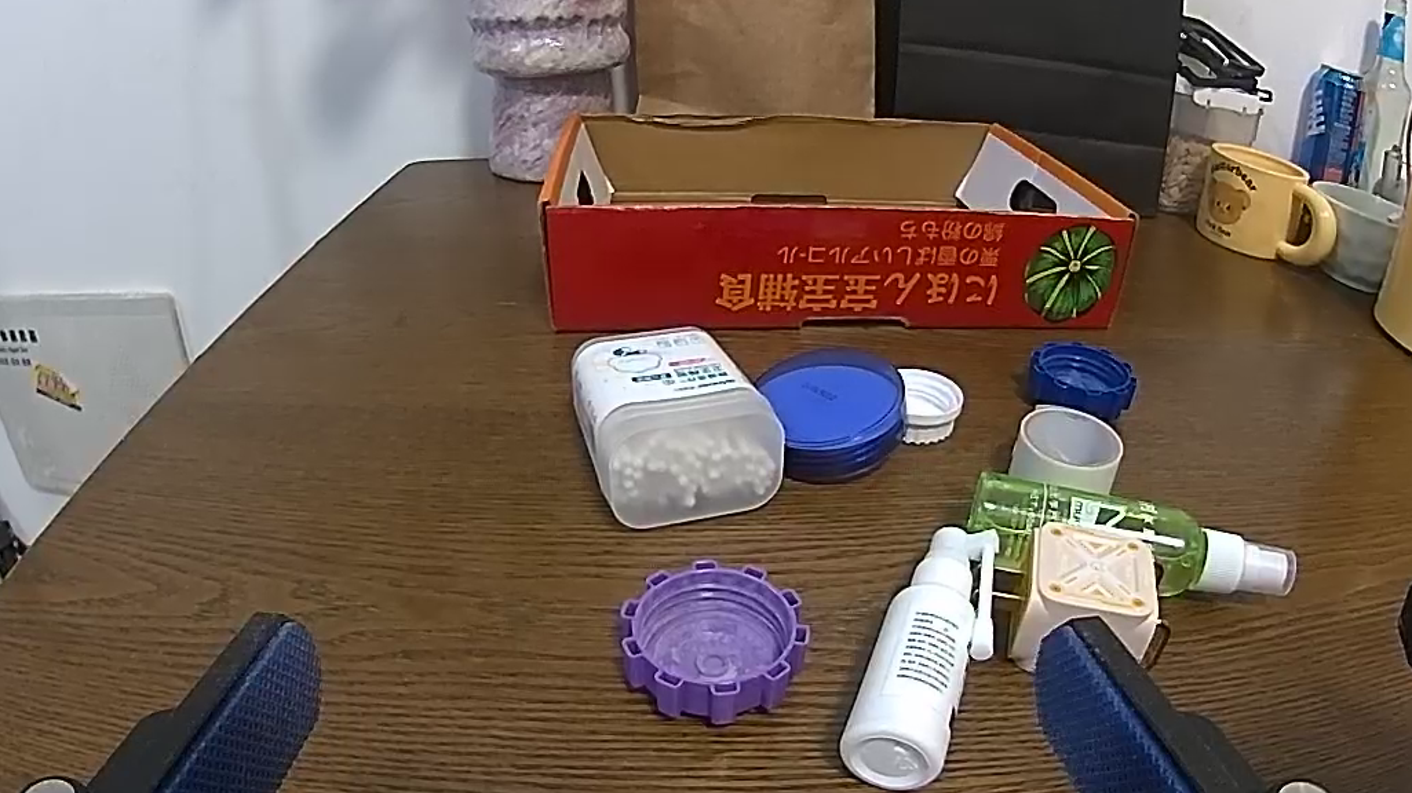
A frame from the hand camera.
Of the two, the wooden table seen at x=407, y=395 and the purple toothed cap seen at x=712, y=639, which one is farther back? The wooden table
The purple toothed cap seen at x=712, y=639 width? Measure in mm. 53 mm
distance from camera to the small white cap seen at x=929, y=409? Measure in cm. 34.7 cm
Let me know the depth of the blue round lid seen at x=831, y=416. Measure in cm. 32.5 cm
